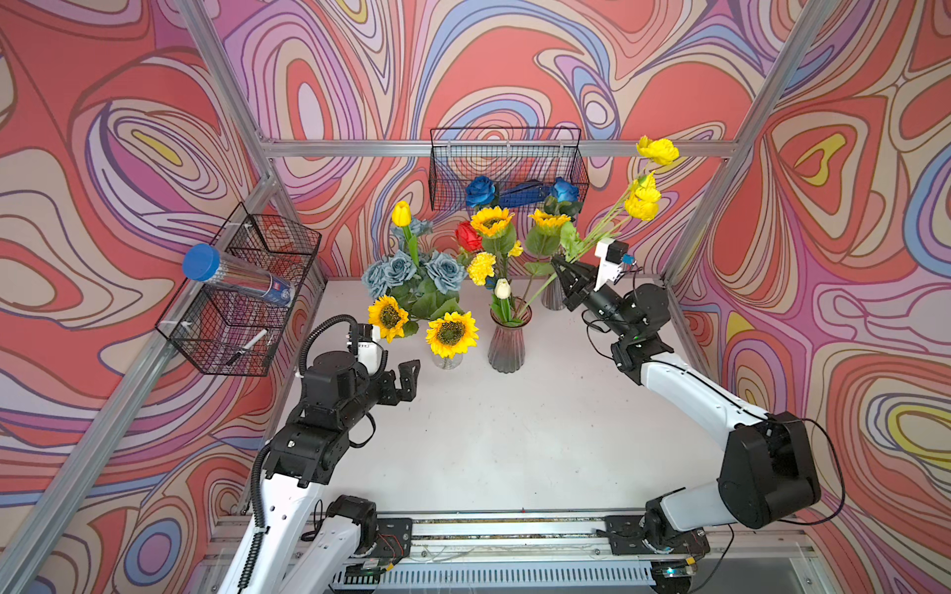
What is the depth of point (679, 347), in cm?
106.2
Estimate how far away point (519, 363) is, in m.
0.975
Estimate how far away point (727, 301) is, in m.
0.974
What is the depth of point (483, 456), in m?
0.856
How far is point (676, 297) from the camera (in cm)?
123.2
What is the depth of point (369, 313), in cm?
72.8
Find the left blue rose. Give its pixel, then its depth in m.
(480, 191), 0.755 m
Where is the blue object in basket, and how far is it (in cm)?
(531, 192), 91.7 cm
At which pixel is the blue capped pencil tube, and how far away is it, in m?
(209, 264), 0.624 m
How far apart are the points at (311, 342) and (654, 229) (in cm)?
105.1
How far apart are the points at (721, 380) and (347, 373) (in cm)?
100.3
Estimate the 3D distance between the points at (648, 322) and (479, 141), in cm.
62.1
